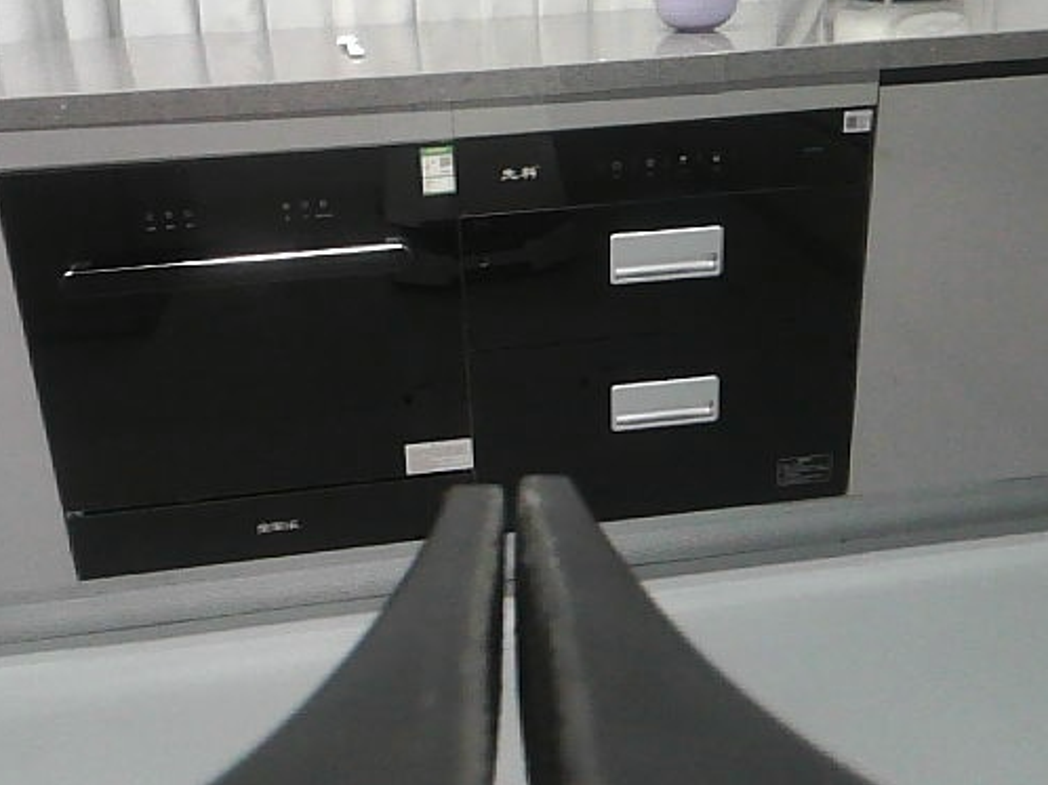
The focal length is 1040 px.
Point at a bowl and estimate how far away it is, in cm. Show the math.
Location: (695, 11)
Opposite edges: (657, 10), (735, 10)
Span in the image = 735 - 657 = 78 px
True span: about 11.4 cm
Distance from the camera = focal length * true span / span in the image = 1040 * 11.4 / 78 = 152.0 cm
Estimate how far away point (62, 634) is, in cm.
156.4
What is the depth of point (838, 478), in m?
1.648
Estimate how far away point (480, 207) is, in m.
1.414
